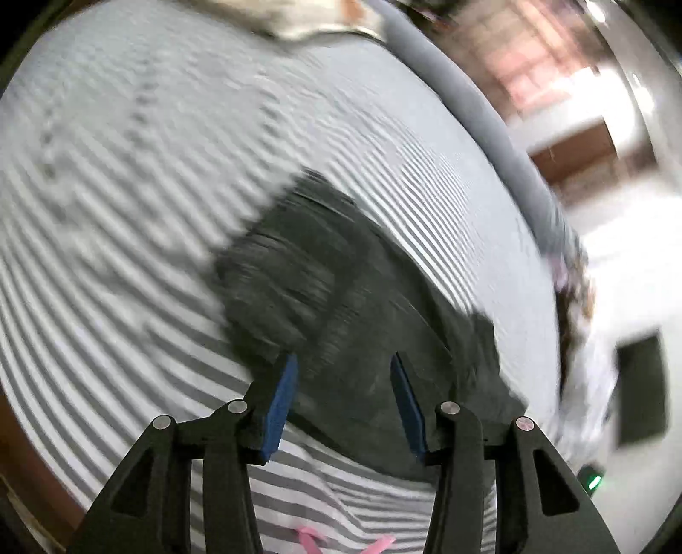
Q: I need the actual distance from point (142, 421) to point (493, 206), not the on-screen one. No need to be exact.
A: Approximately 78 centimetres
Q: Depth estimate for point (278, 139), please. No need to be exact.
A: Approximately 21 centimetres
Q: which is deeper point (281, 474) or point (562, 239)
A: Point (562, 239)
